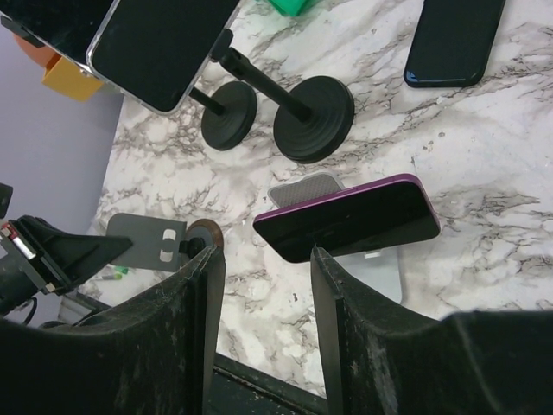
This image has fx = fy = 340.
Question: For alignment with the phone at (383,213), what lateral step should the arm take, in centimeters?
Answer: right: 8.5 centimeters

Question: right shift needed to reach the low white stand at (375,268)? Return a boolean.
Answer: true

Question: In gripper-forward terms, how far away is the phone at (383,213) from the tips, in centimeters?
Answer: 8.2 centimeters

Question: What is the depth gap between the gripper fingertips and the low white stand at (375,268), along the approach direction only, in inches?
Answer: 3.5 inches

